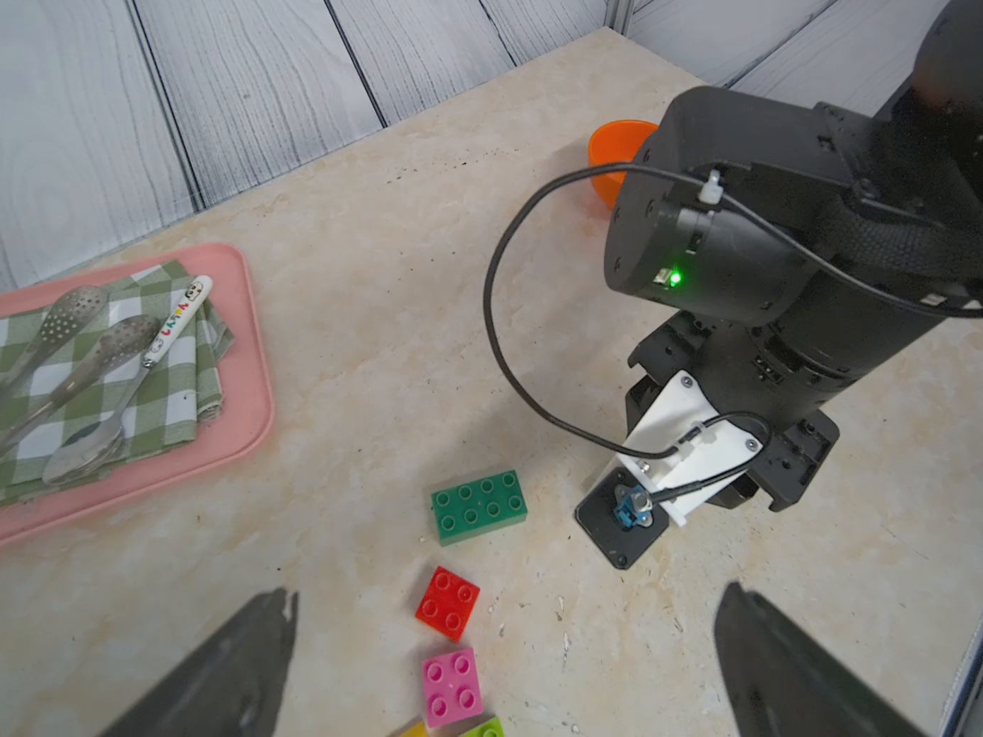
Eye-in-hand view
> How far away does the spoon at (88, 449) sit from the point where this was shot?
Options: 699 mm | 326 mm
326 mm
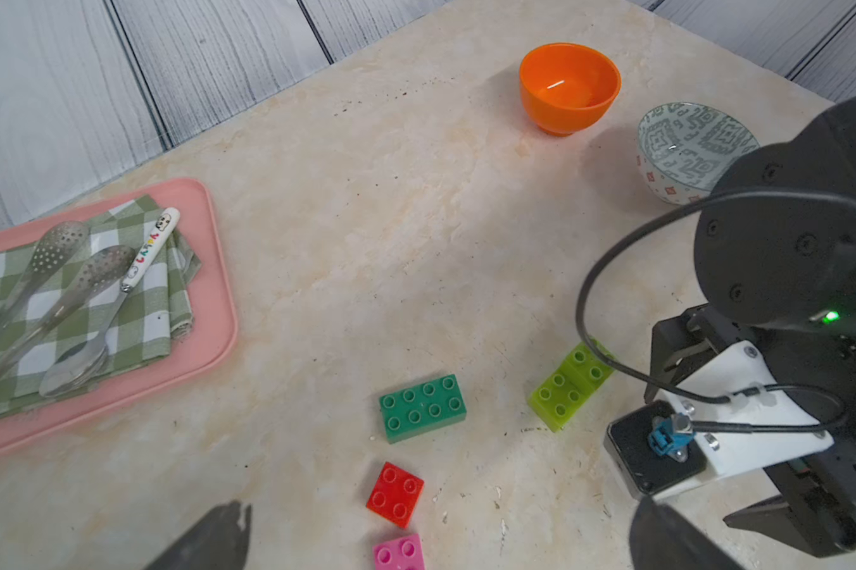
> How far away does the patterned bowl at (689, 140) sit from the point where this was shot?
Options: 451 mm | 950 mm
451 mm
